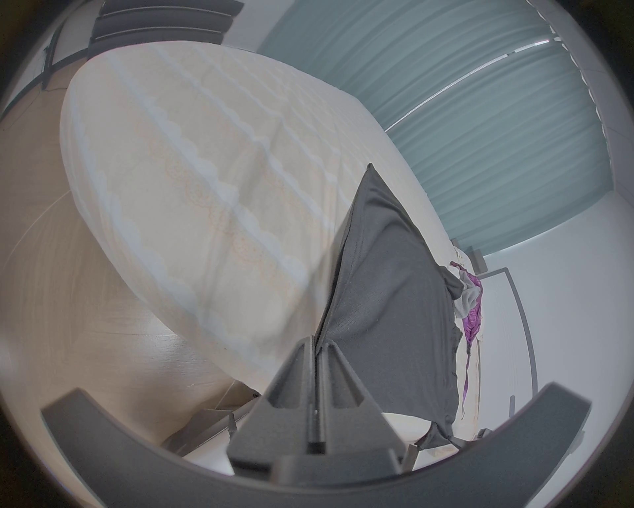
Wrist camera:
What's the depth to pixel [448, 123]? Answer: Seen from the camera, pixel [448, 123] lies at a depth of 98 centimeters.
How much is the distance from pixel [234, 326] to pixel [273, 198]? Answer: The distance from pixel [234, 326] to pixel [273, 198] is 11 centimeters.
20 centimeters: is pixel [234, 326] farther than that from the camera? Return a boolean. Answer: false
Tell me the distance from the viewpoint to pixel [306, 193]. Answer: Pixel [306, 193] appears at a camera distance of 19 centimeters.
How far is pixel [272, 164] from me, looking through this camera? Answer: The camera is separated from pixel [272, 164] by 17 centimeters.
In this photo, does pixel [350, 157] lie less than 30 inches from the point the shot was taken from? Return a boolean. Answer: true
